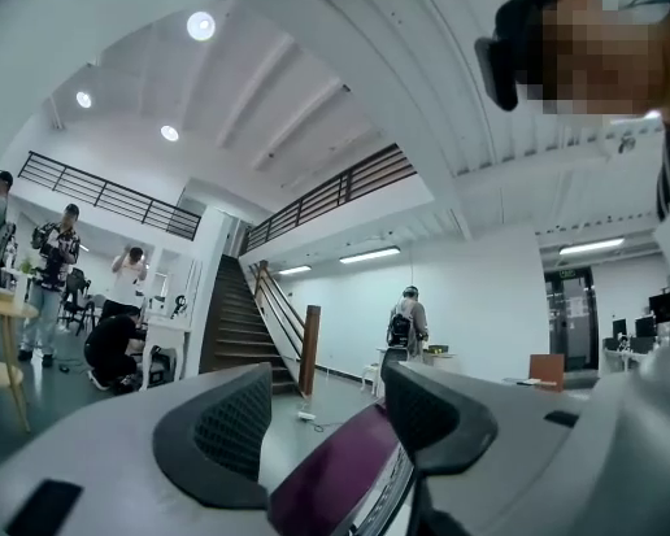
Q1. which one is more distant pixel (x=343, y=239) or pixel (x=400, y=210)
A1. pixel (x=343, y=239)

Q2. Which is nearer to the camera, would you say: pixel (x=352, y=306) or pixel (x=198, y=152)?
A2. pixel (x=352, y=306)

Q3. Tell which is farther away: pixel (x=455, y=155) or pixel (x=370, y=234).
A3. pixel (x=370, y=234)

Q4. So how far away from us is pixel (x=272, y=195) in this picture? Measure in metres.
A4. about 7.04m

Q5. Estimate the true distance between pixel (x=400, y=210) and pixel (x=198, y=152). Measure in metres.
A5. about 6.87m

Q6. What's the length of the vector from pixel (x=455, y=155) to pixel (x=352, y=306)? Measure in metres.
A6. about 3.07m

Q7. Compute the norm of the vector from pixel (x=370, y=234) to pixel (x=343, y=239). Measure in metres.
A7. about 0.46m

